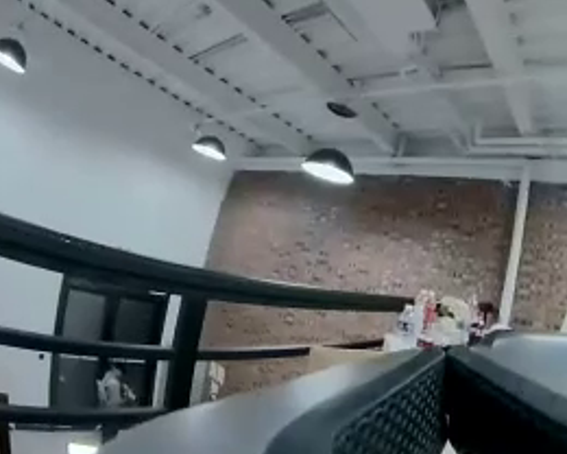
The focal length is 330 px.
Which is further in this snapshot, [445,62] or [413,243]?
[413,243]

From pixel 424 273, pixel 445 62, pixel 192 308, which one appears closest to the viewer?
pixel 192 308

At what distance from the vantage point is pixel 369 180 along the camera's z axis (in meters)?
4.555

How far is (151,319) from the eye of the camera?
6.777m

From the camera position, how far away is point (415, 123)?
383.7 centimetres

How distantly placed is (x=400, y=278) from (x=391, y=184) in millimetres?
1288

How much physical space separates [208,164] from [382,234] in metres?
3.810

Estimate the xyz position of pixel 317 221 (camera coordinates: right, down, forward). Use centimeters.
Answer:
(49.3, -8.0, 508.5)

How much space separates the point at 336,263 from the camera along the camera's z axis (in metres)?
4.618

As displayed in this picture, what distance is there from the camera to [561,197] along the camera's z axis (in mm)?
2536

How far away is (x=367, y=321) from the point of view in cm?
408.7

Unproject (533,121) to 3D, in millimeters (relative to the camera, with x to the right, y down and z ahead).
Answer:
(2292, -1021, 2397)

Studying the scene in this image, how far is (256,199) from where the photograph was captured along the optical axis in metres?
6.344

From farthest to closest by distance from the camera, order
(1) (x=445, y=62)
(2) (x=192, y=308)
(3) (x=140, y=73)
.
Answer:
(3) (x=140, y=73) → (1) (x=445, y=62) → (2) (x=192, y=308)

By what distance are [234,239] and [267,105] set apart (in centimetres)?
269.6

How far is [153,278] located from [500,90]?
3.092 m

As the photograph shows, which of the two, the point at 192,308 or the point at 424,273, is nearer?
the point at 192,308

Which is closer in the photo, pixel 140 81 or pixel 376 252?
pixel 376 252

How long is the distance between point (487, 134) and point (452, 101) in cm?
73.3

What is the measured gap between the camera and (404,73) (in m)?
2.476

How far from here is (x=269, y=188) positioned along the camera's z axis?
6.152 meters

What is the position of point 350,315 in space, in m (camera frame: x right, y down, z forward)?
(0.806, 1.163, 4.290)

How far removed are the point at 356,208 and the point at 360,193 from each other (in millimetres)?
231
